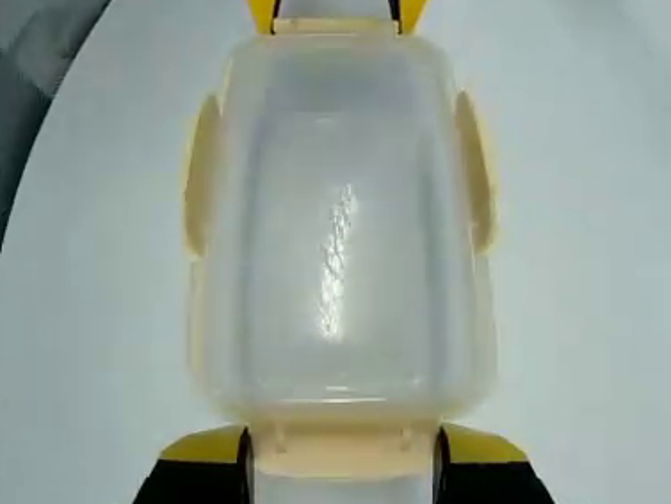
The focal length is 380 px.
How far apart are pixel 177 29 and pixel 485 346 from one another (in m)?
0.339

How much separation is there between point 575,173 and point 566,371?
5.31 inches

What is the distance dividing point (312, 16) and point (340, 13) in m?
0.023

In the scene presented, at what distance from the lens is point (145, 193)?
21.9 centimetres

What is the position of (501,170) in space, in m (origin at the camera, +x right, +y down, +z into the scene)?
(0.106, -0.053, 0.221)

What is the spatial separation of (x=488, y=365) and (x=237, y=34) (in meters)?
0.296

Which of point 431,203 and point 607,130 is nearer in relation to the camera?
point 431,203

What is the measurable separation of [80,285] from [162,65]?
0.593 ft

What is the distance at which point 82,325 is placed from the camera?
0.636 ft

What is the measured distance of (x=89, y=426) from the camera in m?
0.176

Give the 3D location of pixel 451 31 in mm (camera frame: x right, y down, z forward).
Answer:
(94, -182, 261)

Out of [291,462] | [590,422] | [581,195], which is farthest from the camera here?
[581,195]

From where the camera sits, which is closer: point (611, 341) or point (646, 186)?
point (611, 341)

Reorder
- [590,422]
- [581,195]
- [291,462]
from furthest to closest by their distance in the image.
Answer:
[581,195], [590,422], [291,462]

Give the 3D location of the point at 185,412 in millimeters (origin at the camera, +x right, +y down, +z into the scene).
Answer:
(-82, 87, 181)

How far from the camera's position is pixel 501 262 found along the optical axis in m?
0.204

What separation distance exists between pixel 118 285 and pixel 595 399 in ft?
0.986

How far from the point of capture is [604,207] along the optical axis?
0.705 ft

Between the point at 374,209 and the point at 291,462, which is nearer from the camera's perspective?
the point at 291,462

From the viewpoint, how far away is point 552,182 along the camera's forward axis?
22.0cm

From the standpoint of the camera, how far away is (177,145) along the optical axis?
0.751 feet

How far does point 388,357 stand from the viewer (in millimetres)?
187

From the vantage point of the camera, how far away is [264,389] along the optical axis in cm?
18.4
